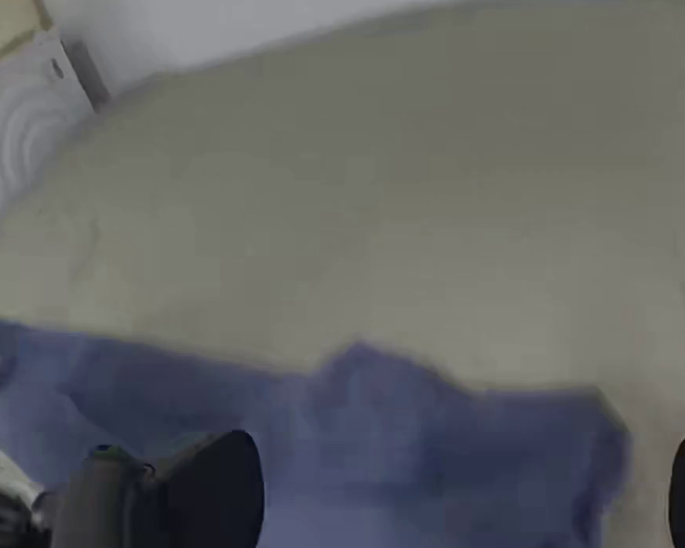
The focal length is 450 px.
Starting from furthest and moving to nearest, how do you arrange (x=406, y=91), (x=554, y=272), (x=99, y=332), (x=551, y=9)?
(x=551, y=9) → (x=406, y=91) → (x=99, y=332) → (x=554, y=272)

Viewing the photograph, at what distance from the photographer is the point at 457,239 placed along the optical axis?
361mm

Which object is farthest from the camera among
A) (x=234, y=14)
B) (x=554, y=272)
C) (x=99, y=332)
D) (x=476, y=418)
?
(x=234, y=14)

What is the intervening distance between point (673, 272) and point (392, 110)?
0.413 meters

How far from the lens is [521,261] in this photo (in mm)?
321

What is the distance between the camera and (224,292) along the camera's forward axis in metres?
0.425

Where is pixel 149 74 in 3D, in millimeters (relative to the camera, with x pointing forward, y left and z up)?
(1449, 739, 680)

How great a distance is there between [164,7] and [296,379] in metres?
1.414

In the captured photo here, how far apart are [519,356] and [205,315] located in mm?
280

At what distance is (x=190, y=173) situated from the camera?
646 millimetres

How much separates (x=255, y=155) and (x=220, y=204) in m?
0.106

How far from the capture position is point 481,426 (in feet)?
0.824

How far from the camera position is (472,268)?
334 mm

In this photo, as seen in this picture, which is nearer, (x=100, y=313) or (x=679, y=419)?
(x=679, y=419)

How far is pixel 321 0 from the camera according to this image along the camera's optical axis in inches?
43.06

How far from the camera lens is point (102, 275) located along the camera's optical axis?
1.765 feet

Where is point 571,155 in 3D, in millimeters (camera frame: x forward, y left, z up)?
(375, -216, 114)

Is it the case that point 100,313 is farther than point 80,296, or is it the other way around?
point 80,296

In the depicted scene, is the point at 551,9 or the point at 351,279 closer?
the point at 351,279

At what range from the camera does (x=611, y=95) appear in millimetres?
416

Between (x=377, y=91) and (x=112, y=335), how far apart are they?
0.479 metres

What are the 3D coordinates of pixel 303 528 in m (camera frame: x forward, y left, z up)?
(0.248, 0.032, -0.153)

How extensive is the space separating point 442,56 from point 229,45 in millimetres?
894
